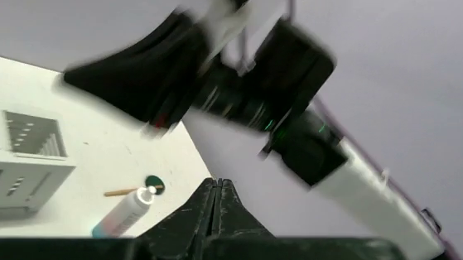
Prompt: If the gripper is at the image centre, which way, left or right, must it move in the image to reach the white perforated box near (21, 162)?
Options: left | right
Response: left

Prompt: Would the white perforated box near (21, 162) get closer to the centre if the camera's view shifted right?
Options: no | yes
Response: no

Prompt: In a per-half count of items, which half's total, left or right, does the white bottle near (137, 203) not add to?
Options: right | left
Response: right

